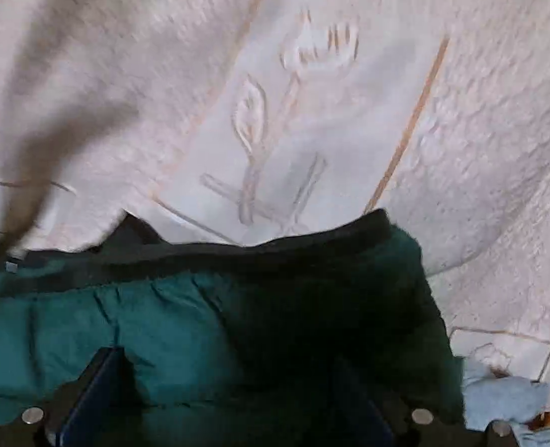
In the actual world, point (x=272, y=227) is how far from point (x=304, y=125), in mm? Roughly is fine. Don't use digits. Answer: Fifty-nine millimetres
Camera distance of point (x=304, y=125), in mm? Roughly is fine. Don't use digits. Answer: One hundred sixty-one millimetres
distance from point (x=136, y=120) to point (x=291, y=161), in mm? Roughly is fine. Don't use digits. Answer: One hundred three millimetres
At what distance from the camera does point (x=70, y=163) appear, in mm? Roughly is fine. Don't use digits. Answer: One hundred sixty-nine millimetres
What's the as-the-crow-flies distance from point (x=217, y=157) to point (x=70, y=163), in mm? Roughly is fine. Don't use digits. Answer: One hundred millimetres
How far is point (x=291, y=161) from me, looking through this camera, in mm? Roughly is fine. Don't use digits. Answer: One hundred sixty-four millimetres
